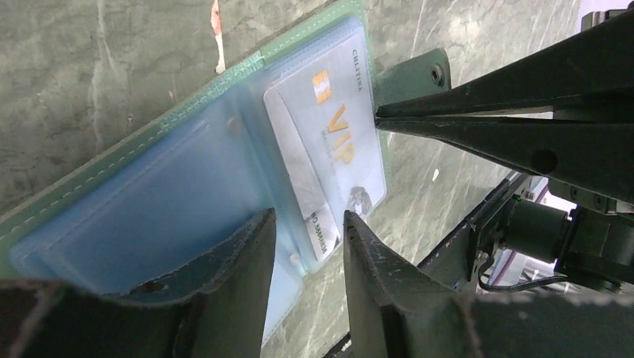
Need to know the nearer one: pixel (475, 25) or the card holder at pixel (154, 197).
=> card holder at pixel (154, 197)
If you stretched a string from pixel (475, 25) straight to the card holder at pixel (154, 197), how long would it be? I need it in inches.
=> 9.7
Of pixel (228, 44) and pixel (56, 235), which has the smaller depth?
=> pixel (56, 235)
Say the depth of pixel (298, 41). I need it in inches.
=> 5.4
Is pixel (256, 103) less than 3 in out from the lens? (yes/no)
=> no
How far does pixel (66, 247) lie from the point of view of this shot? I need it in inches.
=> 3.8
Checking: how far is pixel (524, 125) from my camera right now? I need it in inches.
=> 4.8
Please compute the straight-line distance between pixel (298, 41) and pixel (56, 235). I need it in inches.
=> 3.8
